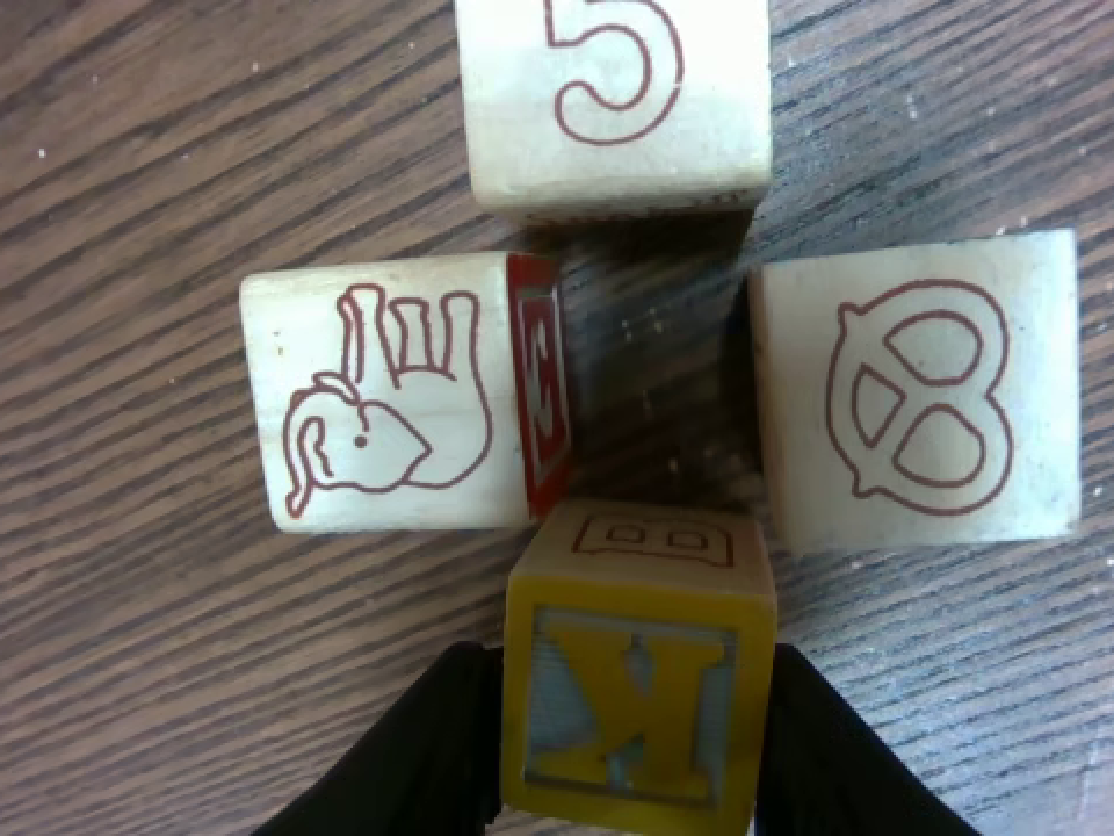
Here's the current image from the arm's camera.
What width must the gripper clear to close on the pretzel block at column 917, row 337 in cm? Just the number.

3

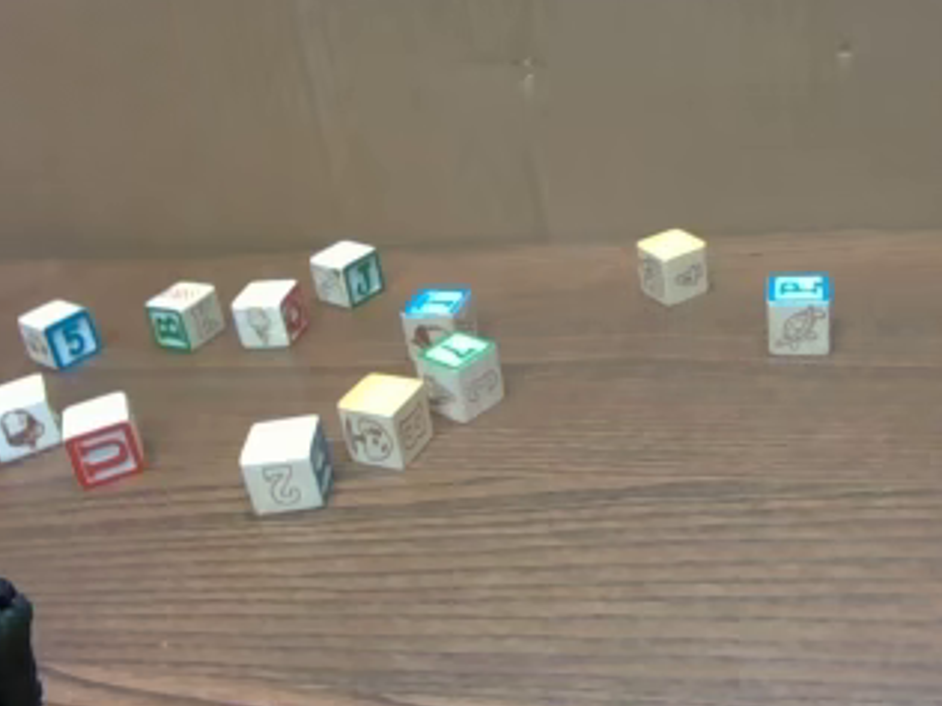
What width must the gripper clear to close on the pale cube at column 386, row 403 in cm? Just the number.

4

